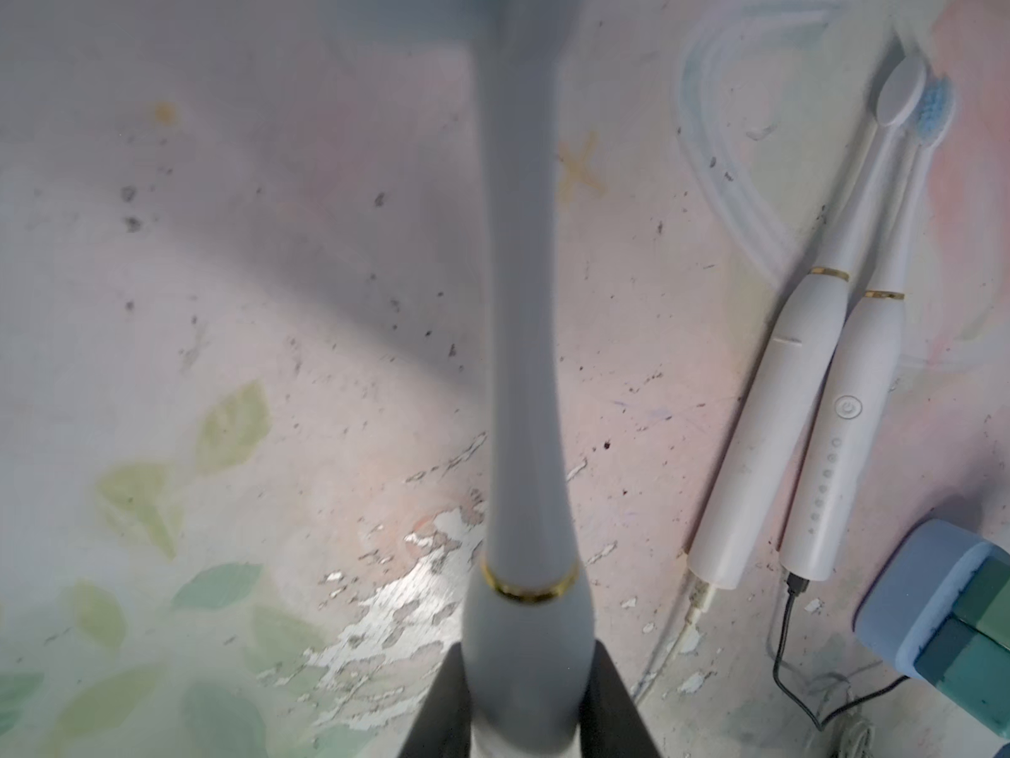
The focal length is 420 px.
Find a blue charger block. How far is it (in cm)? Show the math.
Location: (918, 590)
Edge pixels: (876, 654), (972, 532)
Size in pixels = sqrt((972 - 876)**2 + (654 - 532)**2) = 155 px
Physical size ~ 9.4 cm
Depth = focal length * physical size / size in pixels = 420 * 9.4 / 155 = 25.5 cm
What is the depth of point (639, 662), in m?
0.230
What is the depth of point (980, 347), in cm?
24.7
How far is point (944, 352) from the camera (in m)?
0.237
